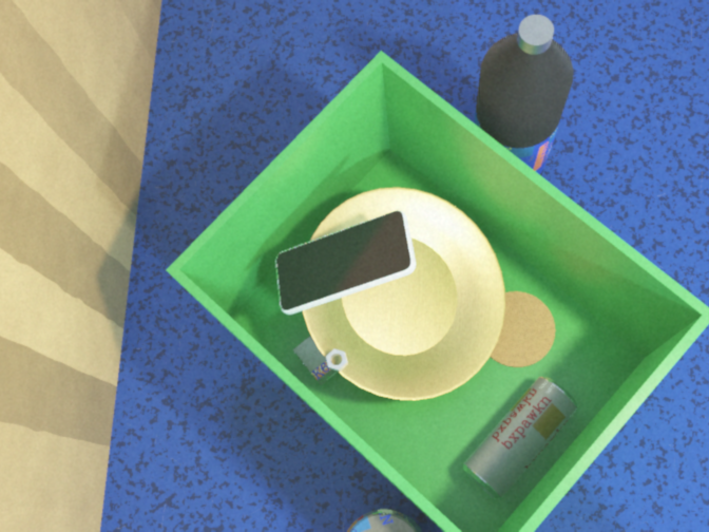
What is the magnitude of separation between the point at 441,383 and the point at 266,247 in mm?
240

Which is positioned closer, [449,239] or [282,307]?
[282,307]

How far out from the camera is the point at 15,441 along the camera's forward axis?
2.585ft

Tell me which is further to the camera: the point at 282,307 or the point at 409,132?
the point at 409,132

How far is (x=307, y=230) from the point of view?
1.05m

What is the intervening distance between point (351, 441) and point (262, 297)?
1.021 feet

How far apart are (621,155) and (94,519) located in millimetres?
733

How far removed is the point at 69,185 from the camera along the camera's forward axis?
2.926ft

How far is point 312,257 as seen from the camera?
0.92 m

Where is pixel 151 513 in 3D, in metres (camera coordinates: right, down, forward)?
(-0.226, 0.275, 0.998)

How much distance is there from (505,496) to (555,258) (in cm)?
26.3

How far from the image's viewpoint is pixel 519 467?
935 mm

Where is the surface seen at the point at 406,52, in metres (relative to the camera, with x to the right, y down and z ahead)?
(0.066, -0.269, 1.130)

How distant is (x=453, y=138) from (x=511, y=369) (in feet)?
0.91

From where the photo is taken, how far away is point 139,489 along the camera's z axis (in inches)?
39.63

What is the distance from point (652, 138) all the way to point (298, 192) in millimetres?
441

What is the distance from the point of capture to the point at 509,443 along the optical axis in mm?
935

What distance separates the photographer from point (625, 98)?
1090mm

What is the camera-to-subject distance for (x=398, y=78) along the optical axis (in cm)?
88.5

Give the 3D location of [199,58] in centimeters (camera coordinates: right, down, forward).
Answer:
(-19.8, -26.5, 115.0)
